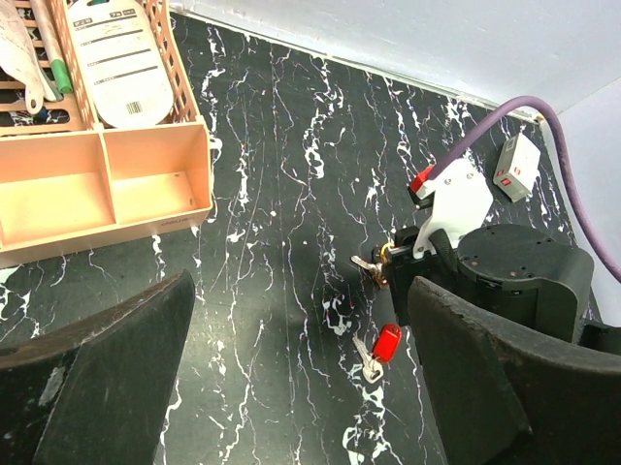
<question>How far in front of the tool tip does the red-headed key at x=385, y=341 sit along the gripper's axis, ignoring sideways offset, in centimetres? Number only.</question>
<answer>10.4</answer>
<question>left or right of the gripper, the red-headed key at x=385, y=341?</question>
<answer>right</answer>
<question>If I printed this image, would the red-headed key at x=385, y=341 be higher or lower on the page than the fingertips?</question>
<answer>lower</answer>
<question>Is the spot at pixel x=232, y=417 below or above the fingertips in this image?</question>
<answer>below</answer>
